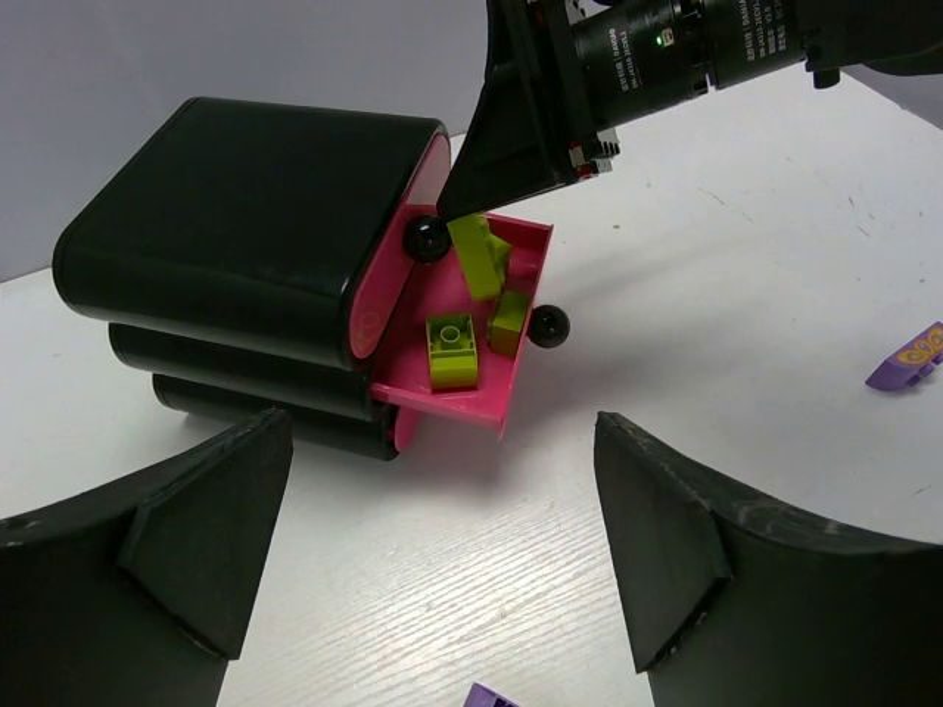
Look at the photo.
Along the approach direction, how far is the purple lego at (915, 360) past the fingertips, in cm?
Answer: Only counting the approach direction, the purple lego at (915, 360) is forward of the fingertip plane by 18.5 cm.
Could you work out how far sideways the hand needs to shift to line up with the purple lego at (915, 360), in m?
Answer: Compared with the fingertips, the purple lego at (915, 360) sits off to the side by 0.337 m right.
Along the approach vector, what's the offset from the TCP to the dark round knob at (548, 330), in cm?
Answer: Along where the gripper points, the separation between its tips and the dark round knob at (548, 330) is 18.0 cm.
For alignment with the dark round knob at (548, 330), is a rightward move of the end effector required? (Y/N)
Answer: Y
